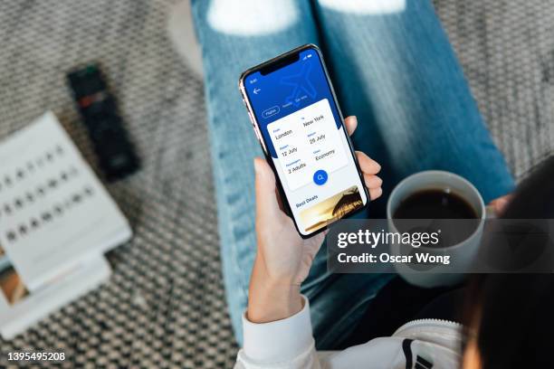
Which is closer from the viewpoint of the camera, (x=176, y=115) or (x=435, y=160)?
(x=435, y=160)

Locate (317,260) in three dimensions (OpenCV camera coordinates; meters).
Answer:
(0.05, 0.09, 0.61)

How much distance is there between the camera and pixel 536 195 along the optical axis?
331 millimetres

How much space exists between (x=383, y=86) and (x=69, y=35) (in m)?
0.70

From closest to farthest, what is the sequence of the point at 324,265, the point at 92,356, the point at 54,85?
the point at 324,265
the point at 92,356
the point at 54,85

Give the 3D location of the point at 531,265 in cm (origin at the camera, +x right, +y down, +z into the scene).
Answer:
(16, 5, 35)

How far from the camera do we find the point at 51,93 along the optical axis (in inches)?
40.6

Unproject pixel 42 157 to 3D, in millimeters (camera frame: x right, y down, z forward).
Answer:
(-407, -46, 944)

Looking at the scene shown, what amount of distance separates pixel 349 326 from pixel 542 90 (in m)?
0.61

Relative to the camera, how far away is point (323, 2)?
67 cm

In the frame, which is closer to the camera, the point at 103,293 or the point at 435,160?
the point at 435,160

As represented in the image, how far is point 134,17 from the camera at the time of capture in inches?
42.3

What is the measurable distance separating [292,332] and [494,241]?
0.20 meters

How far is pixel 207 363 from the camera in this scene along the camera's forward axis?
2.84 ft

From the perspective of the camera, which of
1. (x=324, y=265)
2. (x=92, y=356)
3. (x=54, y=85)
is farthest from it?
(x=54, y=85)

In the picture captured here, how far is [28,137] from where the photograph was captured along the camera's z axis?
96 cm

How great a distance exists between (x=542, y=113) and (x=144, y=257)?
73 centimetres

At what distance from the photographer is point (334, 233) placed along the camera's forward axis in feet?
1.93

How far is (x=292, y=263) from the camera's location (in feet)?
1.79

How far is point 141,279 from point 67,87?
0.40 metres

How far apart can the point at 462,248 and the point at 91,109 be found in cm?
73

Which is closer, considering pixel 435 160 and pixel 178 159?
pixel 435 160

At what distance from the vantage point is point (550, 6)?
973 mm
